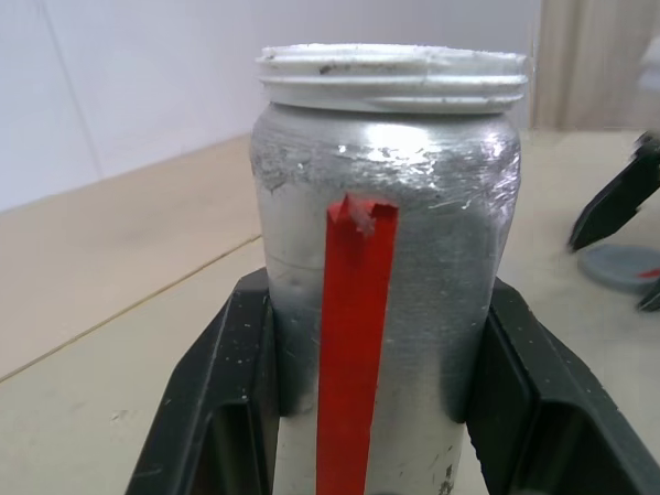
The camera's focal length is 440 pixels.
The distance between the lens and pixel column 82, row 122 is 0.65 meters.
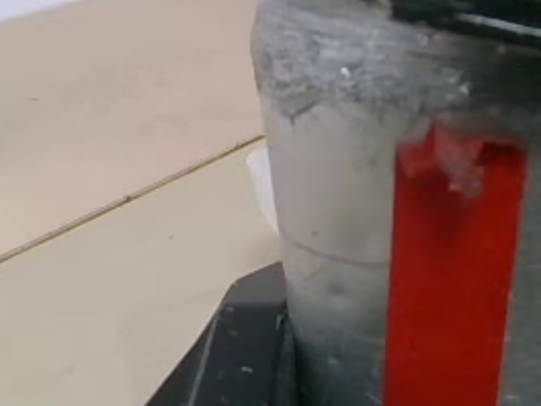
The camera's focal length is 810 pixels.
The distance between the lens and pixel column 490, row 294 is 0.06 meters.
